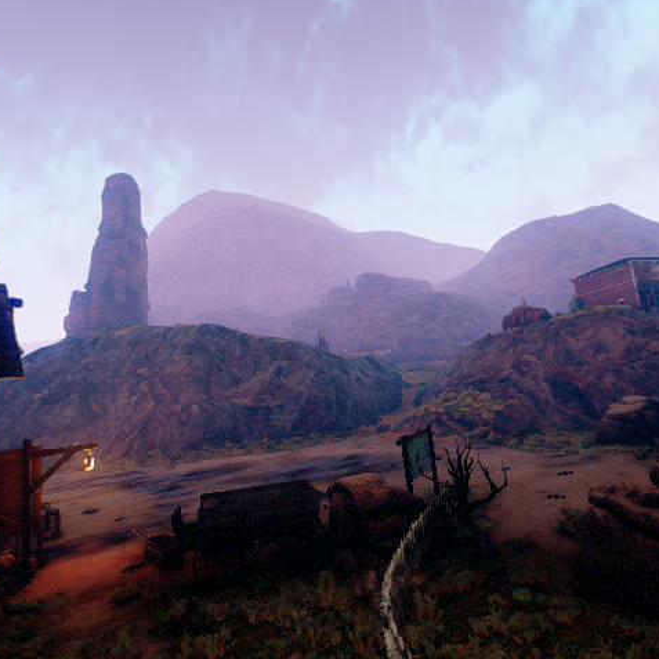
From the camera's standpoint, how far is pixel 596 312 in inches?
1353

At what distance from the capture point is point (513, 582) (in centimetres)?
833

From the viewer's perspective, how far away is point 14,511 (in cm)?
1201

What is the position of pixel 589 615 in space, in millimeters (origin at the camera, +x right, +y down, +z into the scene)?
(4079, 4479, 7027)

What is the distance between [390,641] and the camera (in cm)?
531

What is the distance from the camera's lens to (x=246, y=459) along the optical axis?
29.8 m

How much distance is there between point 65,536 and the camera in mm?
14946

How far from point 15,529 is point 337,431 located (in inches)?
1123

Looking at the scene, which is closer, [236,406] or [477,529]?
[477,529]

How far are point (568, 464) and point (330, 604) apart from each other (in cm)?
1375

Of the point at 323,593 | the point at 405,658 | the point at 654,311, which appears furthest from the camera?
the point at 654,311

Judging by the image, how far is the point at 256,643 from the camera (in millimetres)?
7122

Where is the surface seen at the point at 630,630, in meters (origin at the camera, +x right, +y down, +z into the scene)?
(4.38, 4.37, 6.51)

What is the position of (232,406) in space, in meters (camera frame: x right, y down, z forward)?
(-8.63, 6.85, 39.83)

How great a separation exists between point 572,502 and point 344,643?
9157 millimetres

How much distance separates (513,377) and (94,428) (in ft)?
123

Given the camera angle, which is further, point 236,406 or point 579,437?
point 236,406

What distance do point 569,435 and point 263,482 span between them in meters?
17.6

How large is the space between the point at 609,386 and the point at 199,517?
1144 inches

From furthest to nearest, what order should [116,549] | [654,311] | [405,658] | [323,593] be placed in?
[654,311], [116,549], [323,593], [405,658]

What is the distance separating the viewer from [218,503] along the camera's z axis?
35.0 feet

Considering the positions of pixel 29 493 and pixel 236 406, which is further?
pixel 236 406

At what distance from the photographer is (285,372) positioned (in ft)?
140
